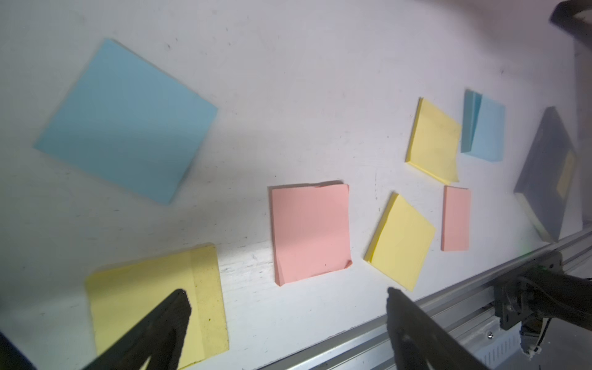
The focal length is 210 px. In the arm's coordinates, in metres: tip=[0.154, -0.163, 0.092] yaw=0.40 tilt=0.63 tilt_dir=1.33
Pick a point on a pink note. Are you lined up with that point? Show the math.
Pink note: at (309, 210)
Spot straight below the gripper: (252, 249)
Offset right in the image ≈ 0.049 m
Offset up in the image ≈ 0.029 m
Image right, in the arm's axes = (cos(yaw), sin(yaw)) = (cos(0.40), sin(0.40)) = (0.921, 0.389)
Image up, in the arm's axes = (-sin(yaw), cos(yaw)) = (-0.389, 0.921)
Move = offset right × image right + offset up × image up = 0.049 × (0.921, 0.389) + 0.029 × (-0.389, 0.921) = (0.034, 0.046) m
Target = tip + move = (0.154, -0.163) + (0.034, 0.046) = (0.188, -0.117) m
Length of the move = √(0.034² + 0.046²) = 0.057 m
Lined up (within 0.02 m)? 0.057 ≥ 0.02, so no
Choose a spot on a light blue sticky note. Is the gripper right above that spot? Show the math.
Light blue sticky note: at (130, 122)
Spot straight below the gripper: (252, 249)
Offset right in the image ≈ -0.084 m
Offset up in the image ≈ 0.091 m
Image right, in the arm's axes = (cos(yaw), sin(yaw)) = (cos(0.40), sin(0.40)) = (0.921, 0.389)
Image up, in the arm's axes = (-sin(yaw), cos(yaw)) = (-0.389, 0.921)
Move = offset right × image right + offset up × image up = -0.084 × (0.921, 0.389) + 0.091 × (-0.389, 0.921) = (-0.113, 0.051) m
Target = tip + move = (0.154, -0.163) + (-0.113, 0.051) = (0.041, -0.112) m
Length of the move = √((-0.113)² + 0.051²) = 0.124 m
Lined up (within 0.02 m)? 0.124 ≥ 0.02, so no
